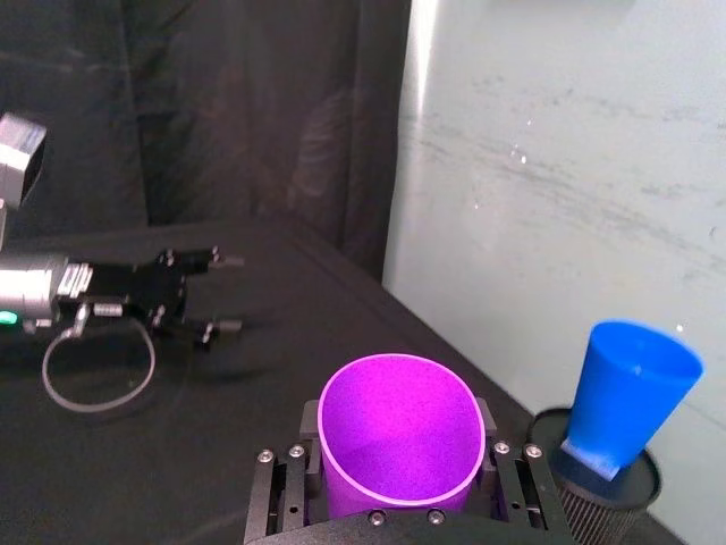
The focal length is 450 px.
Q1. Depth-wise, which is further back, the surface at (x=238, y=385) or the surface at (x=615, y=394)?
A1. The surface at (x=238, y=385)

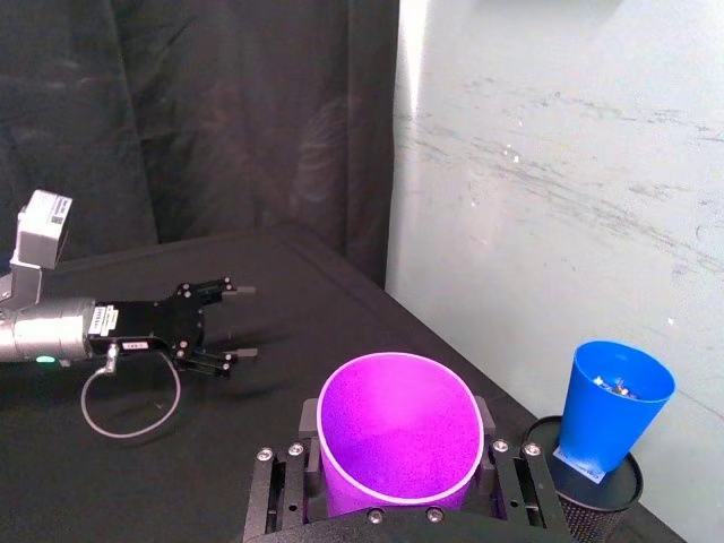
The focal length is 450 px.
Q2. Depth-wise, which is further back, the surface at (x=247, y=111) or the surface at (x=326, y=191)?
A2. The surface at (x=326, y=191)

